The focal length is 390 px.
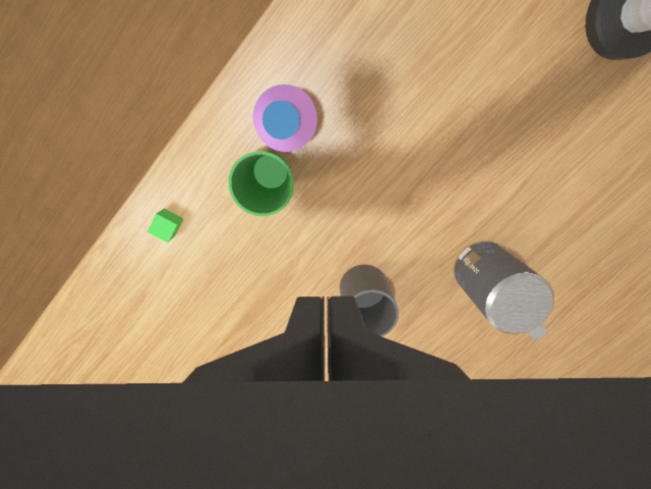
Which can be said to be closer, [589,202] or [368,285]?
[368,285]

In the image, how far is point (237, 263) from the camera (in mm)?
508

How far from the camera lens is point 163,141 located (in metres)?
1.258

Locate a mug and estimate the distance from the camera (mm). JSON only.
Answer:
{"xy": [371, 304], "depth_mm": 528}

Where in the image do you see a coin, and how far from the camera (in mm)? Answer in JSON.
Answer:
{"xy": [538, 332], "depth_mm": 551}

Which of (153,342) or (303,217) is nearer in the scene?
(303,217)

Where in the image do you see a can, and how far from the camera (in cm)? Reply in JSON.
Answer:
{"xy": [504, 287], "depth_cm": 40.6}

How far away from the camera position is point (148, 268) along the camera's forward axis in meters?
0.508

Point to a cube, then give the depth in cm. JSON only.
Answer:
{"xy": [165, 225], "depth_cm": 46.2}

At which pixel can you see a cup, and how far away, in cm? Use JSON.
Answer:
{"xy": [260, 182], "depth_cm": 47.0}

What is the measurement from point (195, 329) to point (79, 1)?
1140 millimetres

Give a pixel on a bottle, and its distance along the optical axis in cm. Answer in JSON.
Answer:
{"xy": [285, 117], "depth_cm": 31.1}

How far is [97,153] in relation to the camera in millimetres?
1266

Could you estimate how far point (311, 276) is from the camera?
51.7 centimetres

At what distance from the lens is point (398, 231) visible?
0.499 meters

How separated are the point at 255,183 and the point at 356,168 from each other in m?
0.123

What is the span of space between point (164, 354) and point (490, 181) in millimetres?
498

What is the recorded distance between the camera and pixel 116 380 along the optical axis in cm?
56.5

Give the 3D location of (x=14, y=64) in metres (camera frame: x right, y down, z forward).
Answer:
(-0.942, -0.544, 1.175)

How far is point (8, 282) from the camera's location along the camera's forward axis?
1.410m

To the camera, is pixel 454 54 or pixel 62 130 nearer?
pixel 454 54

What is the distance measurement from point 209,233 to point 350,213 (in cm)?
18.2

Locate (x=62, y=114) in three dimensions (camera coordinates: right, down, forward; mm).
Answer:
(-831, -410, 1225)
